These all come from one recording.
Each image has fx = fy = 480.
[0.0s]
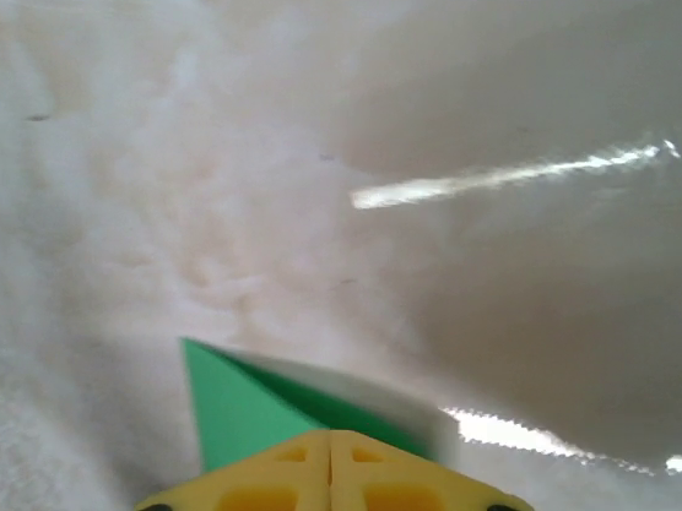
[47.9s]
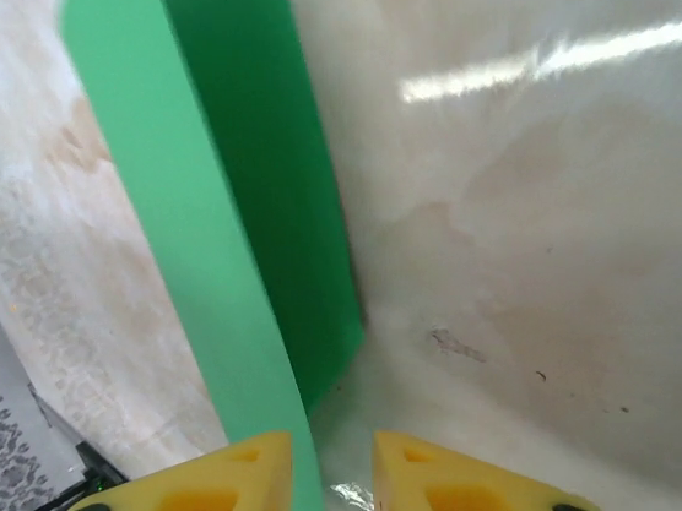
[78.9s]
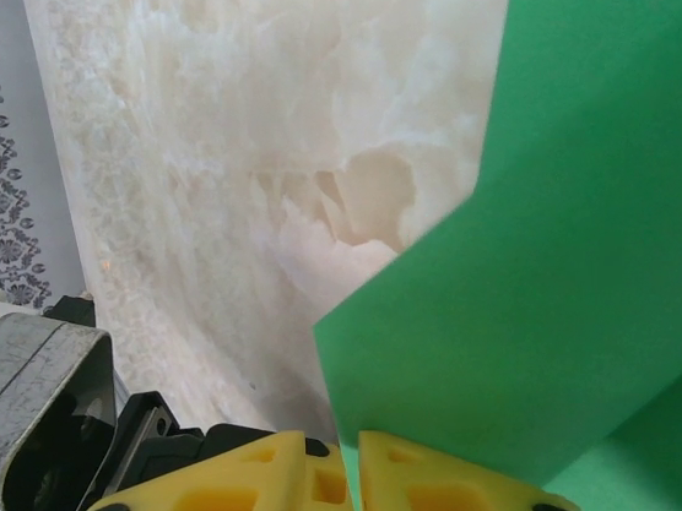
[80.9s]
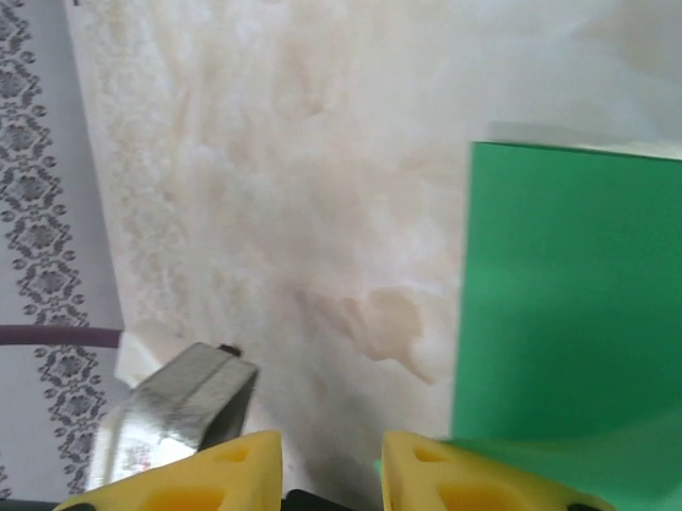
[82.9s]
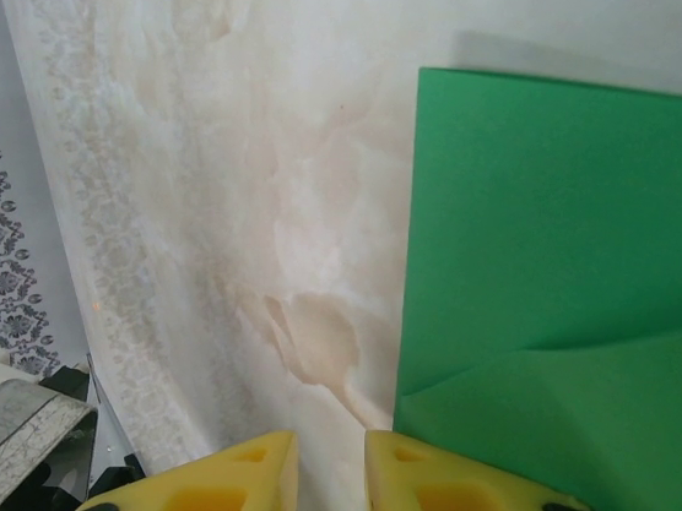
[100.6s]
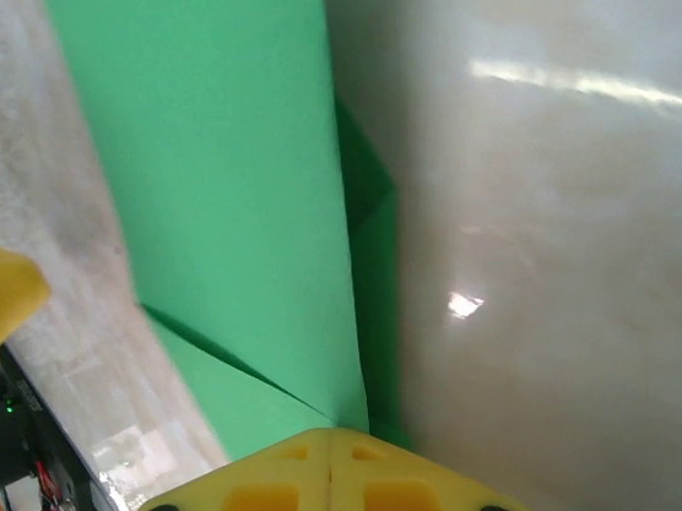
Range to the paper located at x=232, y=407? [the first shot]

~14.8 cm

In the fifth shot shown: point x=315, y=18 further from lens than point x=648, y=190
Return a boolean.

true

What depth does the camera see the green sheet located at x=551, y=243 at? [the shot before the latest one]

~5.6 cm

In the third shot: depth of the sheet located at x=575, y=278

~6.9 cm

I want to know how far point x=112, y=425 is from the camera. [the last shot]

~23.2 cm

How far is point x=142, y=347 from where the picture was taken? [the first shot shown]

~17.3 cm

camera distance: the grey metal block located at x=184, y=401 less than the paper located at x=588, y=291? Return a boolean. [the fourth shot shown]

false

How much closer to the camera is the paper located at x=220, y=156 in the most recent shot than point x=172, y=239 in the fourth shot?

22.7 cm

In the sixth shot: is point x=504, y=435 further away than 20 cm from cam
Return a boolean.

false

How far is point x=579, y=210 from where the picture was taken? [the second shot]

~7.4 cm

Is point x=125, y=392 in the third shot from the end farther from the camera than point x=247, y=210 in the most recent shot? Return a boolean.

true

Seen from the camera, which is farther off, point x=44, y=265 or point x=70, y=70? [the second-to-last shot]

point x=44, y=265

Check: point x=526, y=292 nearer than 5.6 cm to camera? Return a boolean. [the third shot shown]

false

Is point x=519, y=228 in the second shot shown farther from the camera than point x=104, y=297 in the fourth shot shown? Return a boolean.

false

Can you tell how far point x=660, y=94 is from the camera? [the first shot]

~6.7 cm

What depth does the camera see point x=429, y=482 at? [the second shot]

~6.9 cm

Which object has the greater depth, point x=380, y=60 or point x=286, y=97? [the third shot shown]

point x=286, y=97

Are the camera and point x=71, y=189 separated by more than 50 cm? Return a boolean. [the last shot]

false

